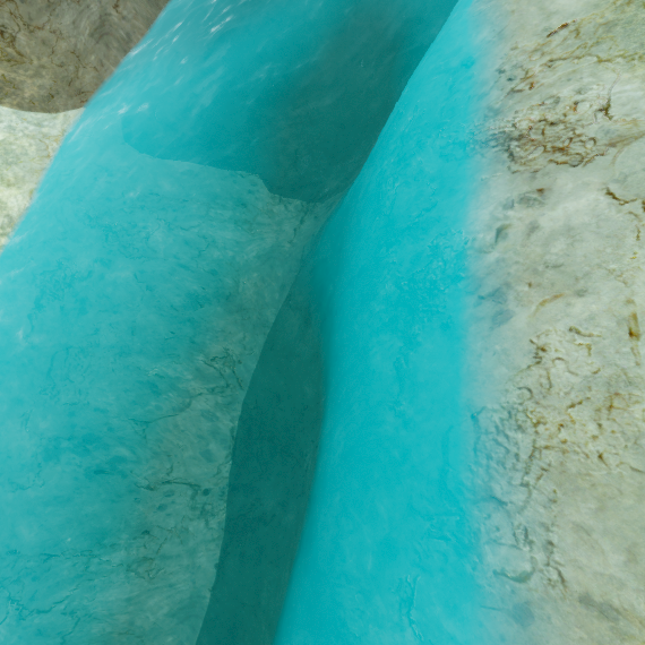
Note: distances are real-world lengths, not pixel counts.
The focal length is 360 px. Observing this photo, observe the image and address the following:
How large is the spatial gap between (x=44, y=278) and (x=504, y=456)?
40.8ft

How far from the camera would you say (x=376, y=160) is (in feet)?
26.4

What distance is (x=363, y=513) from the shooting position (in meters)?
4.96

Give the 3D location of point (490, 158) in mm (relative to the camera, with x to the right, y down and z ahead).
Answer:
(2347, -2288, 5226)

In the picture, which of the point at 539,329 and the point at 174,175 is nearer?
the point at 539,329

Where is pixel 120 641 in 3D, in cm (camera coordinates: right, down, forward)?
(-544, 857, 934)

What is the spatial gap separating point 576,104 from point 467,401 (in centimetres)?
402

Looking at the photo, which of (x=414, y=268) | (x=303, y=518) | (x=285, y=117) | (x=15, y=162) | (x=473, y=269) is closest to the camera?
(x=473, y=269)

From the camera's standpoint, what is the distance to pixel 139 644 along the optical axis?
961 centimetres

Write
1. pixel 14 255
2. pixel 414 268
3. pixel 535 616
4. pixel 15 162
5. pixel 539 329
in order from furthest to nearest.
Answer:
pixel 15 162
pixel 14 255
pixel 414 268
pixel 539 329
pixel 535 616

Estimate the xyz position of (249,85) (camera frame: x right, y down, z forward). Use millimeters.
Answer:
(-2906, -9358, 14426)

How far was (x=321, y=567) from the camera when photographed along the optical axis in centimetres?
552

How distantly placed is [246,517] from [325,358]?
5829 millimetres

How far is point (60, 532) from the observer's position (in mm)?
9267

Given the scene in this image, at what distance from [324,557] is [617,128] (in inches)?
272

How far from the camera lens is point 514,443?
3.80 m

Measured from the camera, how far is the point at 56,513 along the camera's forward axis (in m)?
9.33

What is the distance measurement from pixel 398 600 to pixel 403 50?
15.7 metres

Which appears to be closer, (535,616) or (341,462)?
(535,616)

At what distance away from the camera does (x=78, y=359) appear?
1023cm

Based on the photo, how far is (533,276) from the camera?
4246 mm

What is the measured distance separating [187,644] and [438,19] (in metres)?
20.1

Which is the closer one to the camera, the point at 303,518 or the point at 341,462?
the point at 341,462
